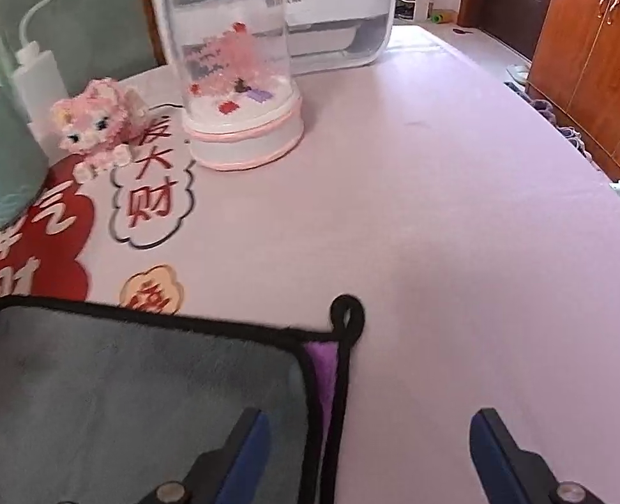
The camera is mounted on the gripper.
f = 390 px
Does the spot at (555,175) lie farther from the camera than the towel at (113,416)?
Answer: yes
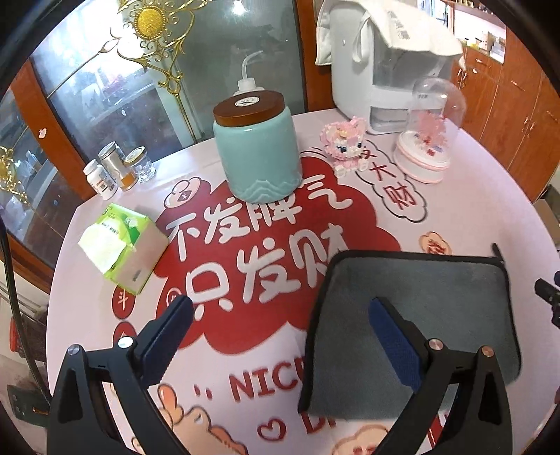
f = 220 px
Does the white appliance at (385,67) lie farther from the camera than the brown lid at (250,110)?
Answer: yes
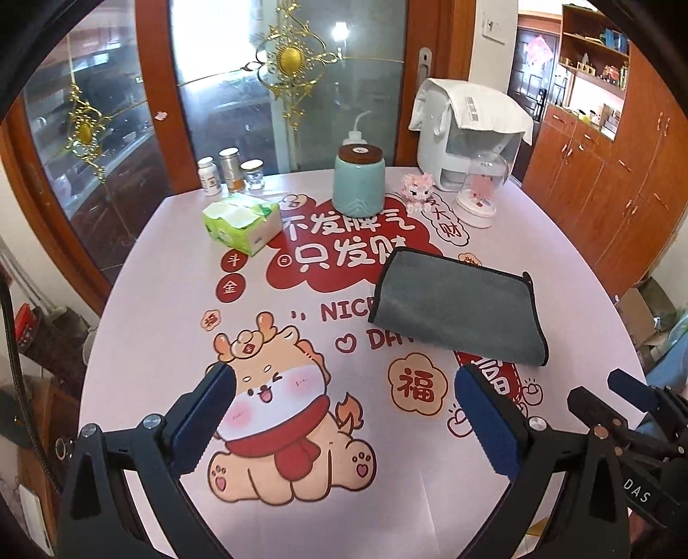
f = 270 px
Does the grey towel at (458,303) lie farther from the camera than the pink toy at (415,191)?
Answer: no
